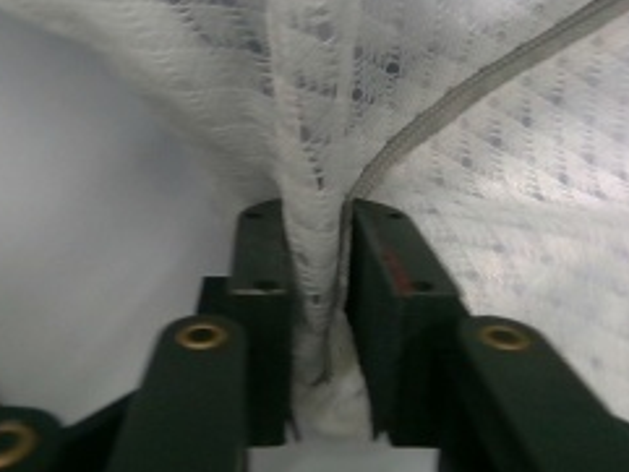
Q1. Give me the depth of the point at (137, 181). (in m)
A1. The point at (137, 181) sits about 0.123 metres away.

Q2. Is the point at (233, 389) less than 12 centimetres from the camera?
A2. yes

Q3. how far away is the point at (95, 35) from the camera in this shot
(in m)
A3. 0.102 metres or so.

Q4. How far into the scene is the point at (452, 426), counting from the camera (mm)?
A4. It's 73 millimetres away.

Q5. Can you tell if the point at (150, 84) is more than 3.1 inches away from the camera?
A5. yes

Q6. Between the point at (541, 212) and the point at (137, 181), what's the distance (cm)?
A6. Roughly 9.0 centimetres in a straight line.

